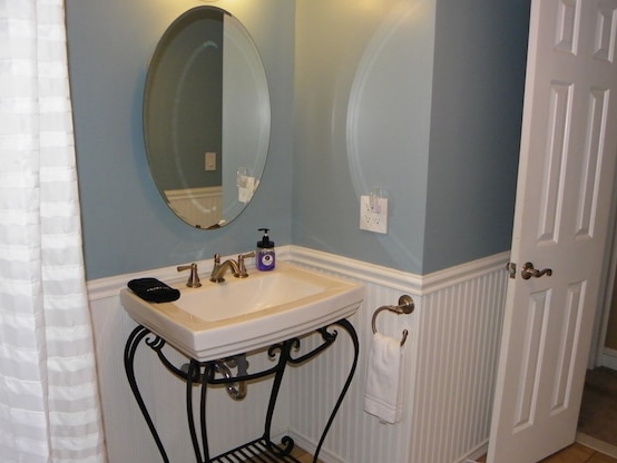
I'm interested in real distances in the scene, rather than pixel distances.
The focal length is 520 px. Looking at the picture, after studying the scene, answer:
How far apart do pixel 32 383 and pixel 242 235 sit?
105 cm

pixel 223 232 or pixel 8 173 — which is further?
pixel 223 232

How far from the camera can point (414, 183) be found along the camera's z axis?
1.75 metres

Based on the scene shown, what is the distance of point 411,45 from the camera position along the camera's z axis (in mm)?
1710

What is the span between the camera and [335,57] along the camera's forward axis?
195 cm

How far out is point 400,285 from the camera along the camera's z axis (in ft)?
6.00

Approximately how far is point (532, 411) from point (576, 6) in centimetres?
156

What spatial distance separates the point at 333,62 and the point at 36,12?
1.13 meters

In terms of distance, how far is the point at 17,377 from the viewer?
1.11 metres

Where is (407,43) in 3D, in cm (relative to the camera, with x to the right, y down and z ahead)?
(33, -62, 172)

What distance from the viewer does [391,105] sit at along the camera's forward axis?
5.87 ft

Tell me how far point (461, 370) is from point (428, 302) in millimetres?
429

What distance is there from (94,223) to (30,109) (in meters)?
0.65

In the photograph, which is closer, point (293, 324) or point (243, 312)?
point (293, 324)

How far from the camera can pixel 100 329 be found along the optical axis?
1703 millimetres

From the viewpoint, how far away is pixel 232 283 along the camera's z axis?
1877 millimetres

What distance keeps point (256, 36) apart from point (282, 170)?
0.53 meters

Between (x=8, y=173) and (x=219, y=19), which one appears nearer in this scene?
(x=8, y=173)

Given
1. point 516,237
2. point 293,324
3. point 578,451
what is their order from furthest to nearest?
point 578,451 > point 516,237 > point 293,324

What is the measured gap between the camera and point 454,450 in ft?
6.94

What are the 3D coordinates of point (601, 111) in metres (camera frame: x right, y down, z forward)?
(1.15, -0.47, 2.01)

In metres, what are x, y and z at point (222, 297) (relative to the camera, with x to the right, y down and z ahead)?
(-0.31, 0.24, 1.84)

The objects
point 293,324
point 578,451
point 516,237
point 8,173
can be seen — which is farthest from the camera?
point 578,451
